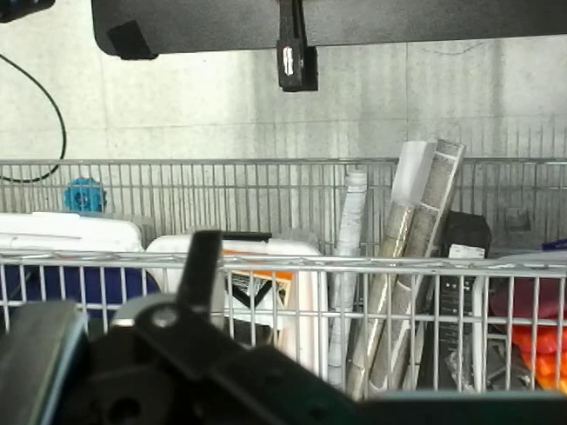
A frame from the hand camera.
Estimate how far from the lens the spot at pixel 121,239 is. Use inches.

44.1 inches

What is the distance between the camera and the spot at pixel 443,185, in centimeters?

107.8 centimeters

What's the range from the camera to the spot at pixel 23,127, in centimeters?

141.8 centimeters

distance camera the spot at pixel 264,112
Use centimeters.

131.1 centimeters

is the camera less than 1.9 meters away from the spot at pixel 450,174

yes

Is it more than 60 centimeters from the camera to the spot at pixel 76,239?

yes

